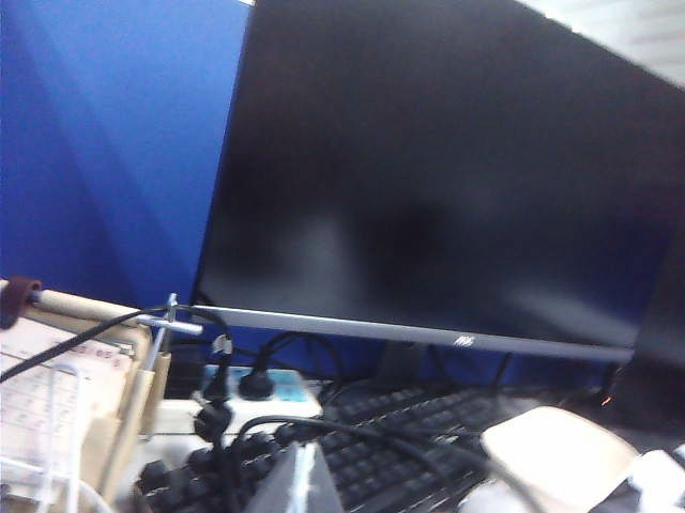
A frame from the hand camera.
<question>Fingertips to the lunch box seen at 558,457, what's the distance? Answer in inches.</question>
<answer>16.6 in</answer>
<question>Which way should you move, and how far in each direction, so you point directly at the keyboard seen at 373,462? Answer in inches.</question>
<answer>right by 1.1 in and down by 12.1 in</answer>
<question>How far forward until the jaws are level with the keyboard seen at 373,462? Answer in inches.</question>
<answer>9.5 in</answer>
